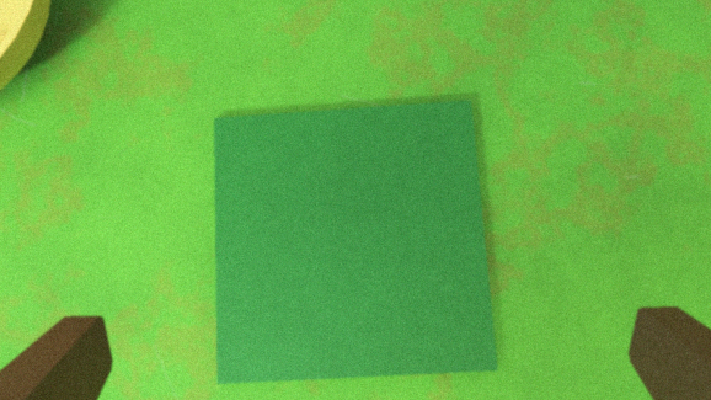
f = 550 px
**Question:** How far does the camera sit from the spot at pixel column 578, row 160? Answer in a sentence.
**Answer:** The spot at pixel column 578, row 160 sits about 22 centimetres away.

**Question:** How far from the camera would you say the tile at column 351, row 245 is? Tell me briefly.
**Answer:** Close to 21 centimetres.

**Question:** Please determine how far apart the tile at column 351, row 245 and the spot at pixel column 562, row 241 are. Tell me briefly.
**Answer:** Straight line: 8 centimetres.

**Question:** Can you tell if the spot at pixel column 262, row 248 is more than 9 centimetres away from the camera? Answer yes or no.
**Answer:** Yes.

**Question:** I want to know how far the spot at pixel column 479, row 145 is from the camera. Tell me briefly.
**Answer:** 22 centimetres or so.

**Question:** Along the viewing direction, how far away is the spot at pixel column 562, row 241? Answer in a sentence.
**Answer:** I'd say 21 centimetres.

